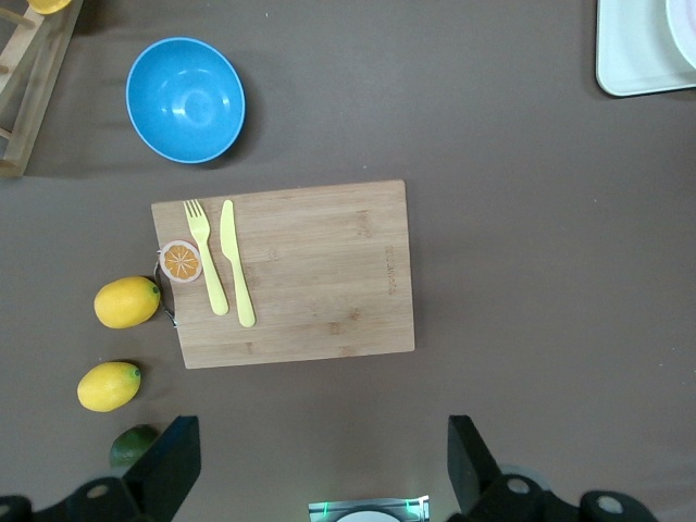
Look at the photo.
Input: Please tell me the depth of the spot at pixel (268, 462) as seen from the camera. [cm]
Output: Approx. 65 cm
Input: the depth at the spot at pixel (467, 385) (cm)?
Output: Approx. 62 cm
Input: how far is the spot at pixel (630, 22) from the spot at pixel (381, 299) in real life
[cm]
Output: Approx. 45 cm
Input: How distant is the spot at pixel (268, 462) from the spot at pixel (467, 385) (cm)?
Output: Approx. 33 cm
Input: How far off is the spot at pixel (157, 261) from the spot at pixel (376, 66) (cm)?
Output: Approx. 39 cm
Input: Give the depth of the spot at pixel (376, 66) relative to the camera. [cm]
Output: Approx. 51 cm
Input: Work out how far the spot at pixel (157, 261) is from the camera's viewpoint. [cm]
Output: Approx. 57 cm
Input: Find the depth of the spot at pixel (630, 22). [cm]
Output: Approx. 50 cm
